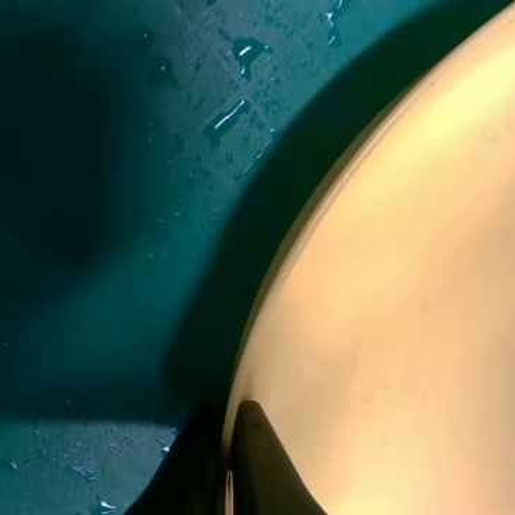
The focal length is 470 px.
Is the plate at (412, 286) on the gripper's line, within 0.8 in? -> No.
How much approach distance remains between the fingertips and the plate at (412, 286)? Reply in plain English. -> Projected onto the approach axis, the distance from the fingertips to the plate at (412, 286) comes to 1.7 cm.
